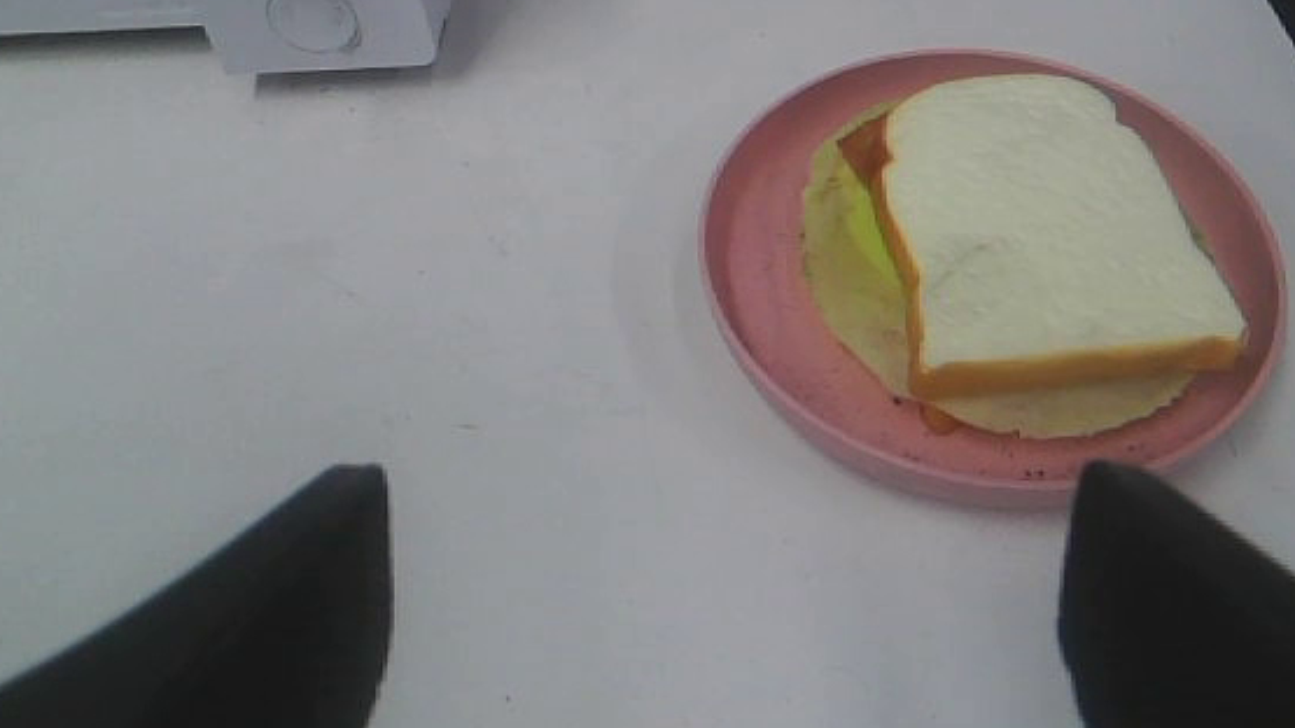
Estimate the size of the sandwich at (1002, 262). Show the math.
Physical span ~ 14.3 cm
Edge pixels: (908, 98), (1098, 430)
Apparent span = sqrt((1098 - 908)**2 + (430 - 98)**2) = 383 px
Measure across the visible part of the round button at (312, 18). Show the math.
Physical span ~ 3.5 cm
Edge pixels: (269, 18), (355, 18)
Apparent span = 355 - 269 = 86 px
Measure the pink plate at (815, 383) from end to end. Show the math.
Physical span ~ 20.7 cm
Edge pixels: (705, 278), (1282, 278)
Apparent span = 1282 - 705 = 577 px
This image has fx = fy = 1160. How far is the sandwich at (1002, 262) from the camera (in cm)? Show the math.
Depth = focal length * physical span / apparent span = 1160 * 14.3 / 383 = 43.3 cm
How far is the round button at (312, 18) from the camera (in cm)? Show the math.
Depth = focal length * physical span / apparent span = 1160 * 3.5 / 86 = 47.2 cm
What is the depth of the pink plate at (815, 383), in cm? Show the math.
Depth = focal length * physical span / apparent span = 1160 * 20.7 / 577 = 41.6 cm
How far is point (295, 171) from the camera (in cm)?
50.1
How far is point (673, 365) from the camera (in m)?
0.43
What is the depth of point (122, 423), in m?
0.42
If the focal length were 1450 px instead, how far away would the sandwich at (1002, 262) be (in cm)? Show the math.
Depth = focal length * physical span / apparent span = 1450 * 14.3 / 383 = 54.1 cm
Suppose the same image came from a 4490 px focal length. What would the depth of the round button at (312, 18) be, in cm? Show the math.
Depth = focal length * physical span / apparent span = 4490 * 3.5 / 86 = 182.7 cm
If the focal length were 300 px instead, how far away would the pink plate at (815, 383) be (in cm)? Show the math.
Depth = focal length * physical span / apparent span = 300 * 20.7 / 577 = 10.8 cm
